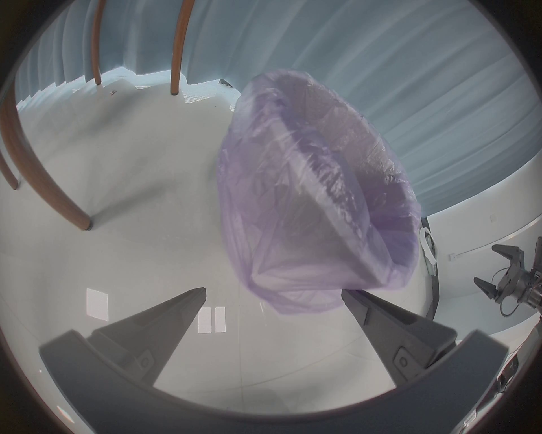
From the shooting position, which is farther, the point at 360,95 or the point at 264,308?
the point at 360,95

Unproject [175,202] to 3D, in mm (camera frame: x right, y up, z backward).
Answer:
(-182, 27, -248)

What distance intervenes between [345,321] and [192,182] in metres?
0.538

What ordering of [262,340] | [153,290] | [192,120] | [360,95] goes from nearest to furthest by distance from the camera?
[153,290] < [262,340] < [192,120] < [360,95]

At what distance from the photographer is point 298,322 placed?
288 mm

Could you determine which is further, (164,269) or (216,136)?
(216,136)

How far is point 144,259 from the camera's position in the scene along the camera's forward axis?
0.207m

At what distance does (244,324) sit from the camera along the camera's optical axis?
0.799ft

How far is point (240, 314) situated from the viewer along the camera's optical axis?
0.812 ft

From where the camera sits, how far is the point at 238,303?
25.5 centimetres

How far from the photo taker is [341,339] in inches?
12.37

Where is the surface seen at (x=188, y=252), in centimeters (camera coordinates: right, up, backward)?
(-15.3, -6.6, -24.8)

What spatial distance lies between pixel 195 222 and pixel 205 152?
170 millimetres

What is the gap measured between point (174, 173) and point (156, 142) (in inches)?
4.00

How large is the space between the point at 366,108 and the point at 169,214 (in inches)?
28.60

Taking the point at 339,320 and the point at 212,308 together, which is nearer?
the point at 212,308

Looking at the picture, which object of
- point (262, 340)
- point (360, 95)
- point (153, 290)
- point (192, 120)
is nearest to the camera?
point (153, 290)

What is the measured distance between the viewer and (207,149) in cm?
31.5

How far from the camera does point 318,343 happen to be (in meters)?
0.285

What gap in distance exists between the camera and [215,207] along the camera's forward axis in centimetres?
28.5

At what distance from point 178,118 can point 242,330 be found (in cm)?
52.1

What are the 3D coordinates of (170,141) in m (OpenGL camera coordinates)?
(-0.233, 0.176, -0.276)

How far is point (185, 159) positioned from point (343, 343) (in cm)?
63.3
